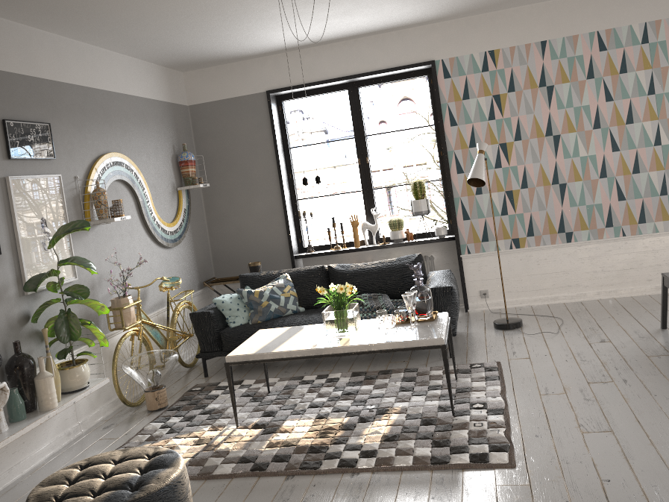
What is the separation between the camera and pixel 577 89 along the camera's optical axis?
21.2 ft

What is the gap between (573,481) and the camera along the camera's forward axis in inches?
126

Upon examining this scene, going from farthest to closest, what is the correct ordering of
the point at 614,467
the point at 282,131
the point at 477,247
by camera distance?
the point at 282,131, the point at 477,247, the point at 614,467

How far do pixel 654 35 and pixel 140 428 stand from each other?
5.75 m

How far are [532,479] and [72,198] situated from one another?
3777 mm

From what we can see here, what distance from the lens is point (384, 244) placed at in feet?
23.3

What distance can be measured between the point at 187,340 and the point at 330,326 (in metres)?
2.67

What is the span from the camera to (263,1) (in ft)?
16.3

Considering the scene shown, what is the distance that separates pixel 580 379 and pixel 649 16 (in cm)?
380

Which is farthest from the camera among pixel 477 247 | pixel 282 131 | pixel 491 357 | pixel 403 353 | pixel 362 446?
pixel 282 131

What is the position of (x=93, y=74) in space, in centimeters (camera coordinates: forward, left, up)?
(549, 205, 150)

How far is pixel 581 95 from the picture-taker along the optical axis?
6.47m

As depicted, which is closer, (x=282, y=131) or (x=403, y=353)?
(x=403, y=353)

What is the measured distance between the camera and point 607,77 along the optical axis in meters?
6.40

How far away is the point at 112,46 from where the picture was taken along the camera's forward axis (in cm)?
566

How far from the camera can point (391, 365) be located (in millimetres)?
5454

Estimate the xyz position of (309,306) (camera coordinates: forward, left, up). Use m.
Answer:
(6.15, 0.24, -0.51)

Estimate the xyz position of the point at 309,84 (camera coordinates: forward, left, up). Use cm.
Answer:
(697, 27, 178)

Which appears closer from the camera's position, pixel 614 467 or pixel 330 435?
pixel 614 467

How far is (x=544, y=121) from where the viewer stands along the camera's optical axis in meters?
6.57

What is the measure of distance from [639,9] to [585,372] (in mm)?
3741

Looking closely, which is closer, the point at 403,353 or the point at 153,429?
the point at 153,429

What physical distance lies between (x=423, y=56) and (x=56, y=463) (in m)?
4.96
